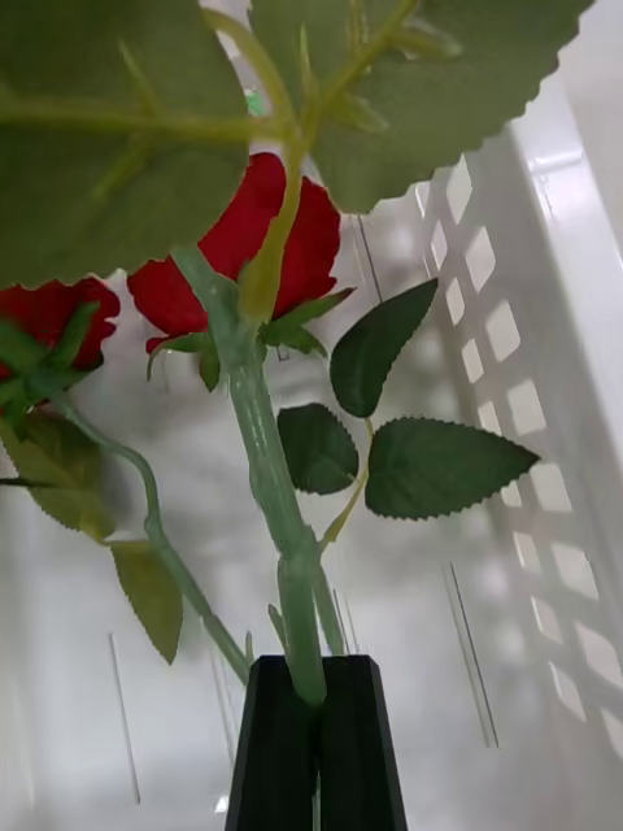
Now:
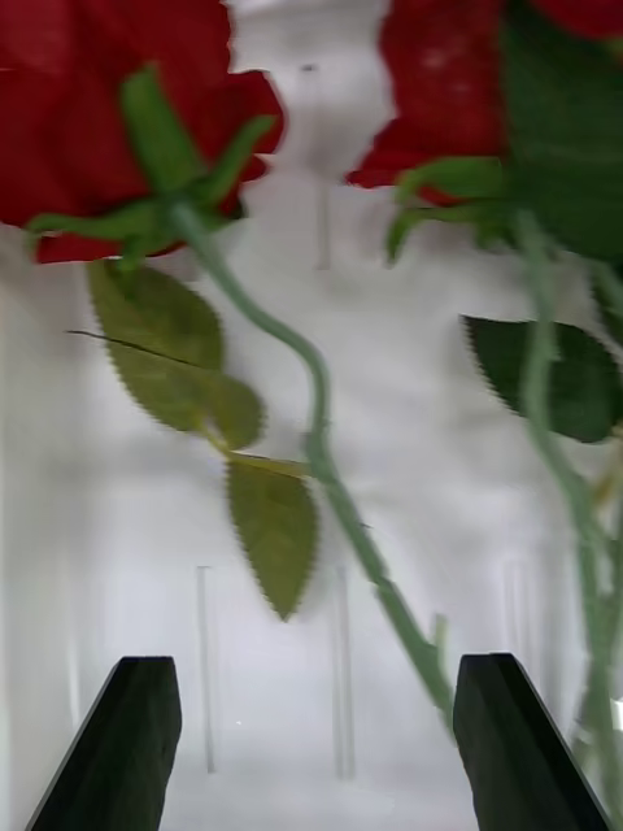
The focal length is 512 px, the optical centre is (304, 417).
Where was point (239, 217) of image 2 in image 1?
[100, 365]
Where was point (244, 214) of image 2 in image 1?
[104, 361]
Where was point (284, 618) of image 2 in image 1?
[170, 661]
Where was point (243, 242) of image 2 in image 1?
[105, 382]
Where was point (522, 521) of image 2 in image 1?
[334, 553]
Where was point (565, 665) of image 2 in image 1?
[386, 661]
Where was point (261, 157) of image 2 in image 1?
[109, 320]
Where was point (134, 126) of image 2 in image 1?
out of view
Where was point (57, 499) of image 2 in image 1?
out of view
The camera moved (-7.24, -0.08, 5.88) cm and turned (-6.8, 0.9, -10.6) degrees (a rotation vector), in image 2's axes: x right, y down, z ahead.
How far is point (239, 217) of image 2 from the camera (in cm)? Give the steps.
In image 1: (100, 365)
Lens distortion: small
Without the rotation = (100, 365) rotated by (6.8, -0.9, 10.6) degrees = (105, 263)
Shift in x = 105 − 239 = -134 px
Pixels from centre = 105 − 304 = -199 px
Depth = (focal length × move right − pixels from centre × move ahead) ÷ shift = (512 × (-7.24) − (-199) × 5.88) ÷ (-134) = (-3706.88 − (-1170.12)) ÷ (-134) = -2536.76 ÷ (-134) = 18.9 cm
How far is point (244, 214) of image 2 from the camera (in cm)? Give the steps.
In image 1: (104, 361)
Lens distortion: small
Without the rotation = (104, 361) rotated by (6.8, -0.9, 10.6) degrees = (110, 260)
Shift in x = 110 − 244 = -134 px
Pixels from centre = 110 − 304 = -194 px
Depth = (focal length × move right − pixels from centre × move ahead) ÷ shift = (512 × (-7.24) − (-194) × 5.88) ÷ (-134) = (-3706.88 − (-1140.72)) ÷ (-134) = -2566.16 ÷ (-134) = 19.2 cm
